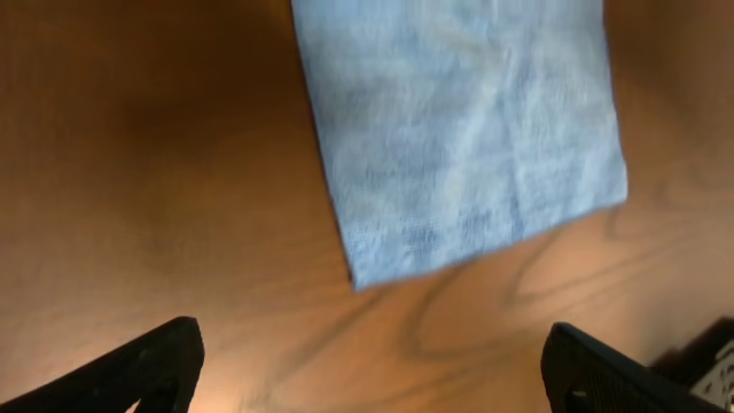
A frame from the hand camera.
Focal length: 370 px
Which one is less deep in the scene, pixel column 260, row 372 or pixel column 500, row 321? pixel column 260, row 372
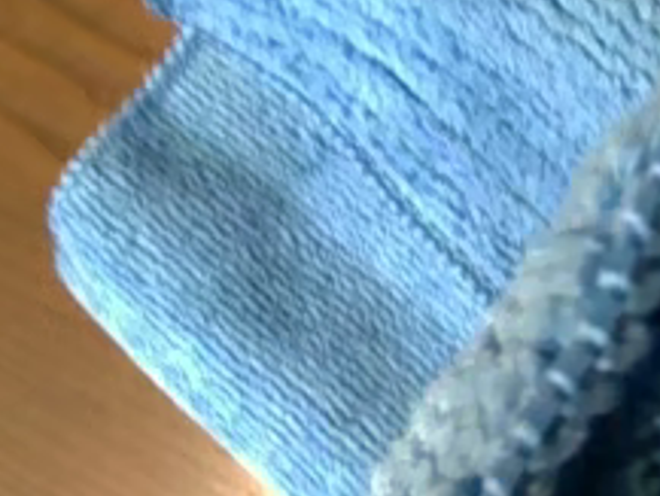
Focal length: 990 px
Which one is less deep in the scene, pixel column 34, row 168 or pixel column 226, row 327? pixel column 226, row 327
